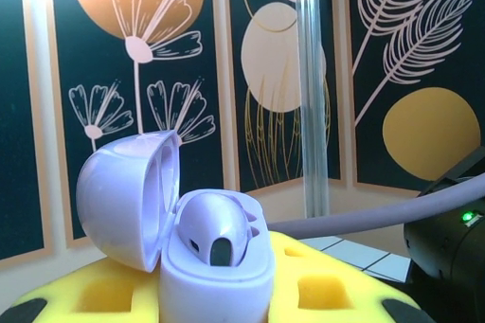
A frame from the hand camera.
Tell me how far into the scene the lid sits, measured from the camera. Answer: It's about 6.5 centimetres away.
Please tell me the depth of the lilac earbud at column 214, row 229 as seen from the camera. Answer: The depth is 6.4 centimetres.
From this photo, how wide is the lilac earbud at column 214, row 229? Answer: Best guess: 1.4 centimetres.
